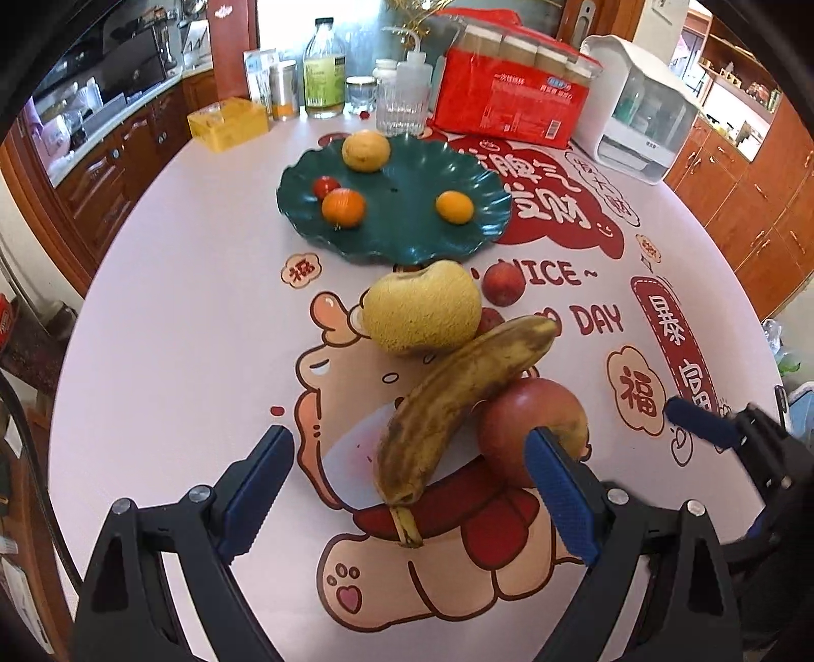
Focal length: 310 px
Suppose a cable pulls the spotted banana and the red package toward the lens at the same speed. Does the spotted banana arrive first? Answer: yes
Suppose the image is cut in two down the middle and only the left piece is saved. Is the part of the yellow box at (225, 121) in the saved piece? Answer: yes
If this image were a map with north pointing up, which of the red package or the small red fruit at (502, 283) would lie further north? Answer: the red package
Which half of the picture (right or left) would you mask so that the part of the yellow box at (225, 121) stays visible? Answer: right
With image rows numbered from the top starting at zero, is the row number of the spotted banana larger than that of the red package? Answer: yes
